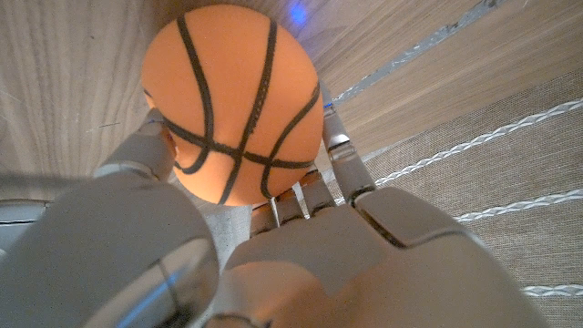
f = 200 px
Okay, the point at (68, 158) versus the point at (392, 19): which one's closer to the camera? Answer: The point at (392, 19).
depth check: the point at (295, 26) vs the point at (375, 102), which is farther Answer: The point at (375, 102).
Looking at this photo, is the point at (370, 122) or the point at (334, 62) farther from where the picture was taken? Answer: The point at (370, 122).
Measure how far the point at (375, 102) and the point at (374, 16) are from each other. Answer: 3.6 inches.
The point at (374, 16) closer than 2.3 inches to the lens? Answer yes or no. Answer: No.
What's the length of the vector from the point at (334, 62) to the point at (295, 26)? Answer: 1.7 inches.
